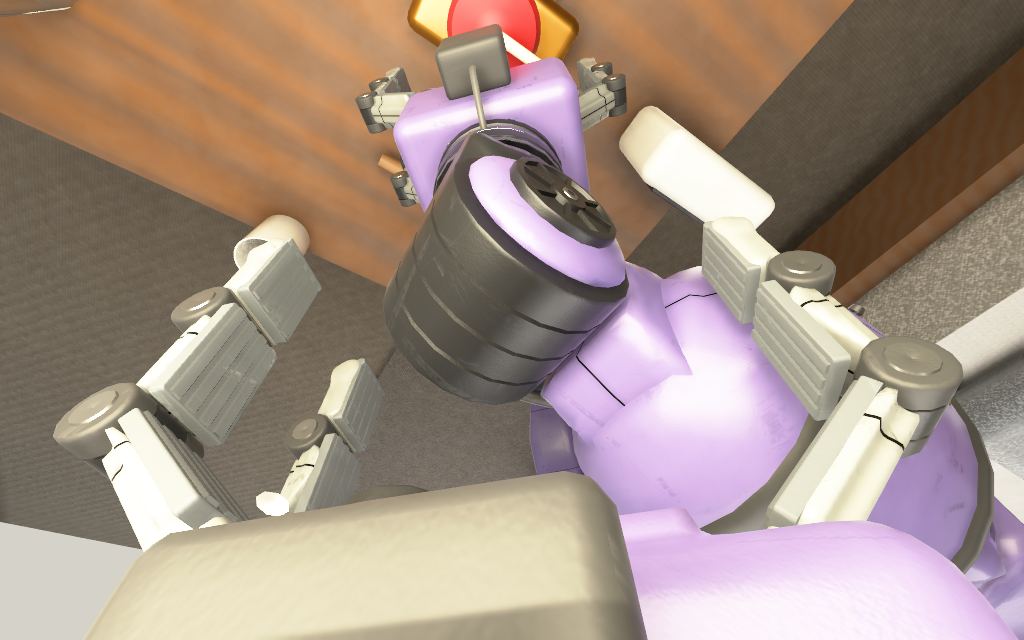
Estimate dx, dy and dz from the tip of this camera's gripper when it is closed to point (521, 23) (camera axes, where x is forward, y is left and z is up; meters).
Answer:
(0.150, -0.006, 0.195)

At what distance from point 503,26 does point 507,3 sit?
14mm

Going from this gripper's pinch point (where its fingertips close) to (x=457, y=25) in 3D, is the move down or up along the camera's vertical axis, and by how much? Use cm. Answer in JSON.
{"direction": "up", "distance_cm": 19.5}

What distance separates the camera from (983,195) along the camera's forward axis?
3.317 ft

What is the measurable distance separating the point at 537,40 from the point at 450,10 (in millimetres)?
64

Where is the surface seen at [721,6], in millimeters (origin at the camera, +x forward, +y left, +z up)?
(381, -183, 274)

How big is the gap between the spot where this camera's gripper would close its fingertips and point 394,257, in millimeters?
400

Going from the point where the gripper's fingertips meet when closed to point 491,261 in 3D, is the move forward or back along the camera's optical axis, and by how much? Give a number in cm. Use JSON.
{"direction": "back", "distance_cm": 3.7}

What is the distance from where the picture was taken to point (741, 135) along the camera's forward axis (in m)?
1.202

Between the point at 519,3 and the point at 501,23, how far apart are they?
0.018 meters

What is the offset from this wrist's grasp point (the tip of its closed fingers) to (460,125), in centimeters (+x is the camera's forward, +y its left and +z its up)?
(4.8, 2.5, 7.9)

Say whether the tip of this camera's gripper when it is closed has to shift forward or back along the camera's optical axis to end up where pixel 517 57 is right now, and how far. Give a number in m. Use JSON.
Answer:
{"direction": "forward", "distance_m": 0.153}

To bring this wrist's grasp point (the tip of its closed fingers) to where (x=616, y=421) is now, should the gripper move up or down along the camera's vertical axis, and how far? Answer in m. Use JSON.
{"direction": "down", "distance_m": 0.046}

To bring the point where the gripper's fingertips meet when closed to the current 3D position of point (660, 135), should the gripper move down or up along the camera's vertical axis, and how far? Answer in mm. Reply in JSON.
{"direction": "up", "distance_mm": 143}

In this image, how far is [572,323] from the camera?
0.129 meters

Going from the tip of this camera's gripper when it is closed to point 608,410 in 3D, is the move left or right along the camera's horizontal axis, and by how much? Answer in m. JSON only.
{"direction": "right", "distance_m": 0.033}

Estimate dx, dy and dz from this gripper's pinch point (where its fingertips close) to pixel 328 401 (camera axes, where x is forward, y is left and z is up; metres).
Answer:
(0.001, 0.066, -0.040)

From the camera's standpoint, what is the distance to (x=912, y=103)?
1.165m

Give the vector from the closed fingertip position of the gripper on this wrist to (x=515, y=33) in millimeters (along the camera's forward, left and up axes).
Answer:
(152, -2, 190)

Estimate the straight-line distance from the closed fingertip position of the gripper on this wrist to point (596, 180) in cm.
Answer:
35.9
